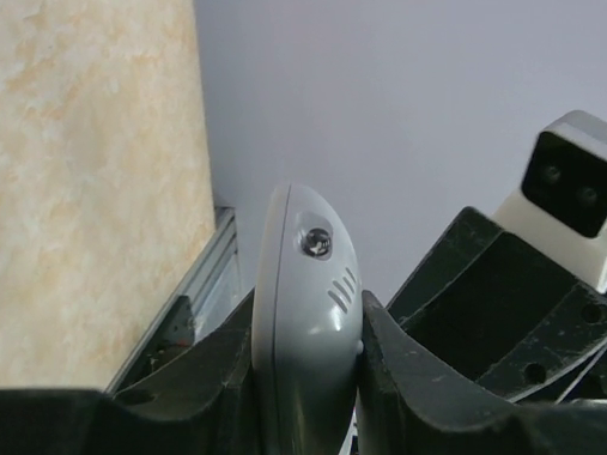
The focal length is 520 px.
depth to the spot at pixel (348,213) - 0.77 m
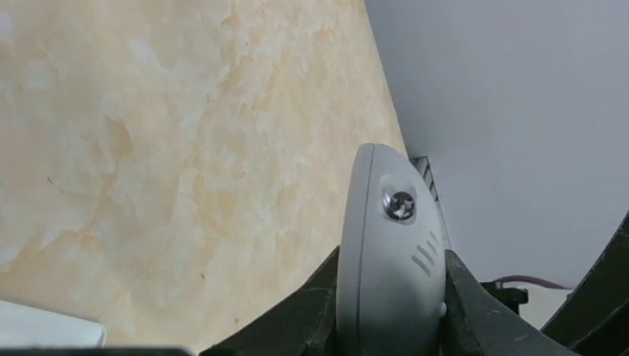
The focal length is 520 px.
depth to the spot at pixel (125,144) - 0.27 m
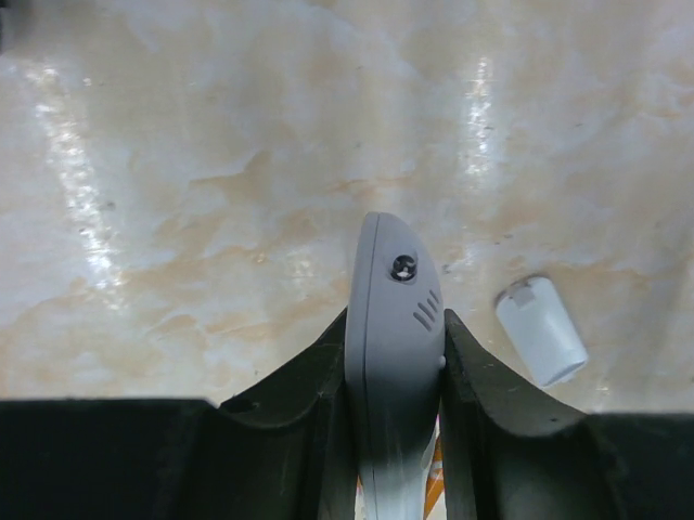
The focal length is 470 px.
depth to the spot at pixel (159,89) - 0.15 m
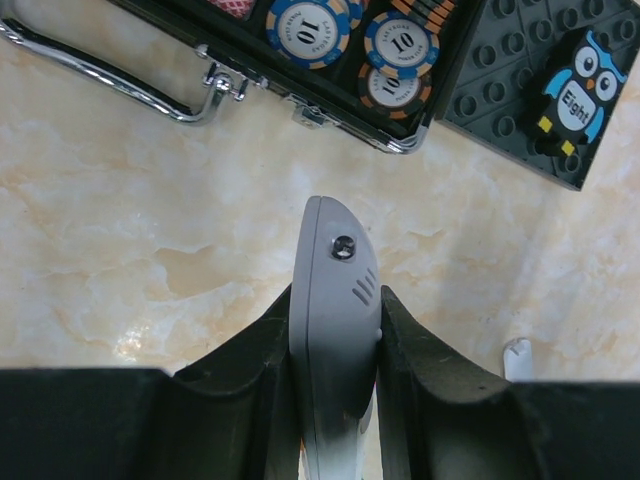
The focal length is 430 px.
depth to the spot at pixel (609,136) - 0.31 m
